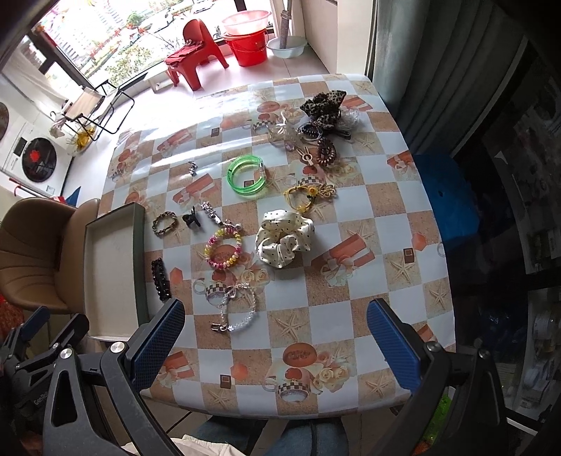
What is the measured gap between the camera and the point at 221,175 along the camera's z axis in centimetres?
41.0

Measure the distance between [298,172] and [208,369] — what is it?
392 mm

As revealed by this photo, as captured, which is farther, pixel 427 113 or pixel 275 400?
pixel 427 113

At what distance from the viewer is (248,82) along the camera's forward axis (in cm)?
127.4

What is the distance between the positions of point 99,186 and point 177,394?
5.712ft

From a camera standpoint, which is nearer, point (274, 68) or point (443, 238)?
point (443, 238)

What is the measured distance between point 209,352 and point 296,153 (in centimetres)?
40.1

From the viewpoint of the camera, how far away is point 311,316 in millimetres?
319

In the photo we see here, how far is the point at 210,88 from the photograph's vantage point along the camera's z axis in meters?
1.33

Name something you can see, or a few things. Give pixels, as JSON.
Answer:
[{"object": "clear bead chain", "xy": [234, 309]}]

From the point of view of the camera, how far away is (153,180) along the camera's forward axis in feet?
1.45

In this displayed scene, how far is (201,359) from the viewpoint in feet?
1.06

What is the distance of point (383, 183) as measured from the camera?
1.166ft

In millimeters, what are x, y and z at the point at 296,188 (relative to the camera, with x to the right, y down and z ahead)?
(37, -90, 372)

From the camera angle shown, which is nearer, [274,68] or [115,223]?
[115,223]

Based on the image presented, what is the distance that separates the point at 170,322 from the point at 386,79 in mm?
579

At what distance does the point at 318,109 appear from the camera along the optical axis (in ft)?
1.22

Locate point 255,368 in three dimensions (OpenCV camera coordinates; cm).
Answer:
(-3.2, 21.0, 30.8)
